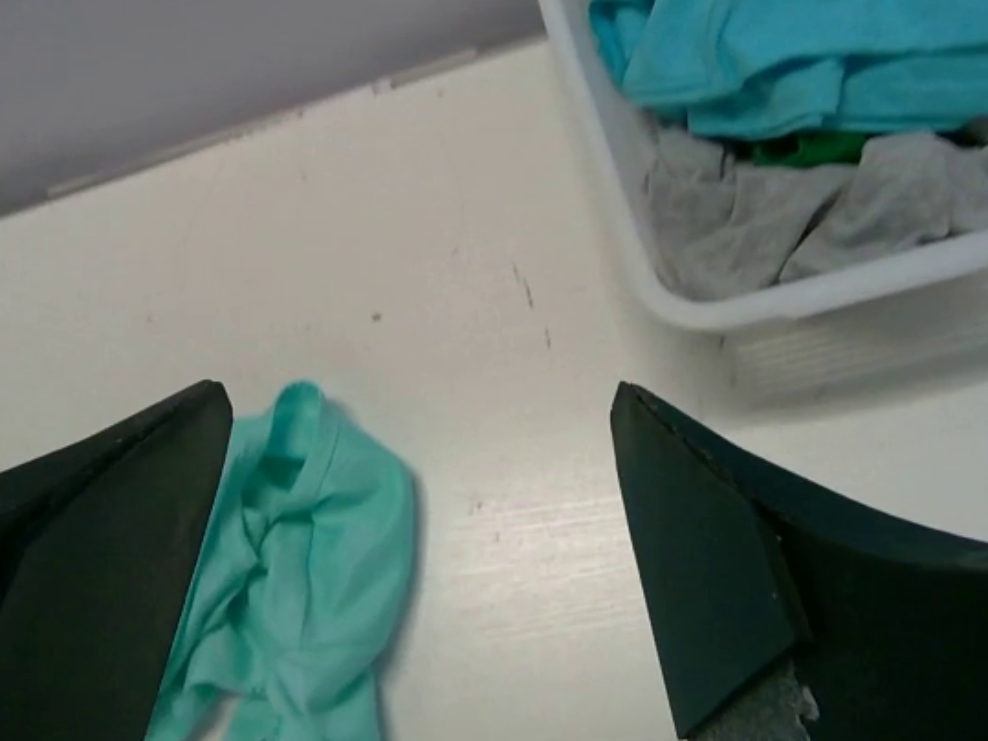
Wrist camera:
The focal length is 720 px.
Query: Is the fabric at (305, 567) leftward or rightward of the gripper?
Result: left
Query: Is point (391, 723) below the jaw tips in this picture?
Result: yes
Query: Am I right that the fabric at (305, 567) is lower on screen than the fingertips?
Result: yes
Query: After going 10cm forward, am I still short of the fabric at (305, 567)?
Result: no
